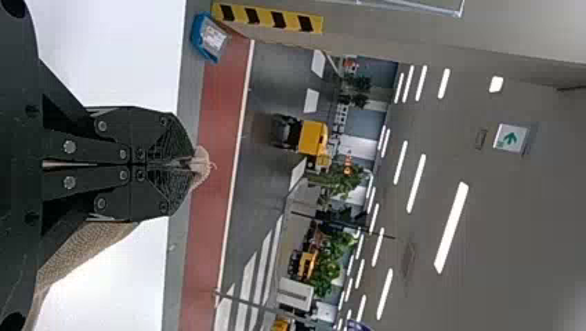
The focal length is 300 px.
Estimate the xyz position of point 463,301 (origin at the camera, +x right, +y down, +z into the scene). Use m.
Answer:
(1.837, 1.482, 3.195)

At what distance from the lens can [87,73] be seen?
1.312 ft

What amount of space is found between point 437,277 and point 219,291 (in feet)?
9.539

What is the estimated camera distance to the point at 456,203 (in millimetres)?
3879

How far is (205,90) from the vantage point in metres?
2.289

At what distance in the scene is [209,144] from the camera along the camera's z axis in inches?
100.41

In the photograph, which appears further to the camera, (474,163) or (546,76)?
(474,163)

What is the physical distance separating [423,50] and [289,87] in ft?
10.204

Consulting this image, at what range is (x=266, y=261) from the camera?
5925mm

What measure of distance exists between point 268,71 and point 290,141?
153.2 centimetres

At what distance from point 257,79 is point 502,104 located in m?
2.739

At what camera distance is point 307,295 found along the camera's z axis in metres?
7.382

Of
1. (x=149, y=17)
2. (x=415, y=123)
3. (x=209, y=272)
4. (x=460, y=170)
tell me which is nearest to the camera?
(x=149, y=17)

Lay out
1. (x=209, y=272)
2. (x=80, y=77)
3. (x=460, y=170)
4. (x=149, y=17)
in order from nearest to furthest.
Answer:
(x=80, y=77), (x=149, y=17), (x=209, y=272), (x=460, y=170)

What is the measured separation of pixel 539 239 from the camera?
2254mm

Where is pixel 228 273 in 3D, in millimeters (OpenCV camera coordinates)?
(-828, 1411, 3837)

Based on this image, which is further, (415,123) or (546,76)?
(415,123)

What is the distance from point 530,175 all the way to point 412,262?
10.713 ft

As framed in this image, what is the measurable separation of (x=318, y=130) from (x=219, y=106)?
8.059 ft

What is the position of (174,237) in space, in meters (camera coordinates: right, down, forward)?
(-0.901, 0.562, 2.272)

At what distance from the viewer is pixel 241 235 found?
4030 millimetres

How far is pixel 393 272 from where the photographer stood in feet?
21.283

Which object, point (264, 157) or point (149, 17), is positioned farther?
point (264, 157)
